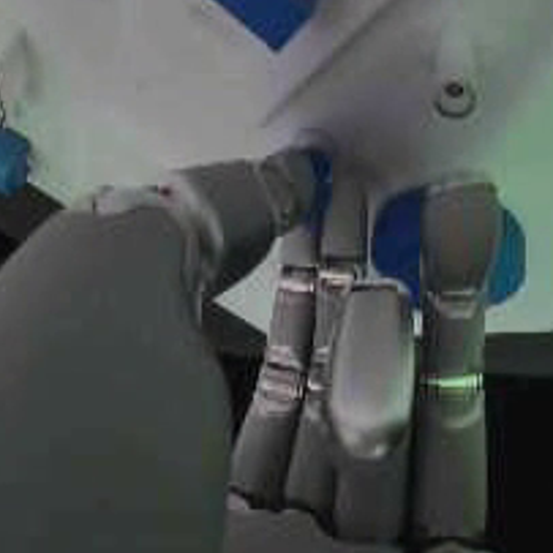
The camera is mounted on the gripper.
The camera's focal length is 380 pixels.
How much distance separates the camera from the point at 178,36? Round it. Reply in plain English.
10 cm.
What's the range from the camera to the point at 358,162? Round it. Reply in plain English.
Estimated at 13 cm.
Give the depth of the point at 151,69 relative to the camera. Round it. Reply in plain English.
I'd say 12 cm.
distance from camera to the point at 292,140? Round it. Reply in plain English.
The depth is 13 cm.
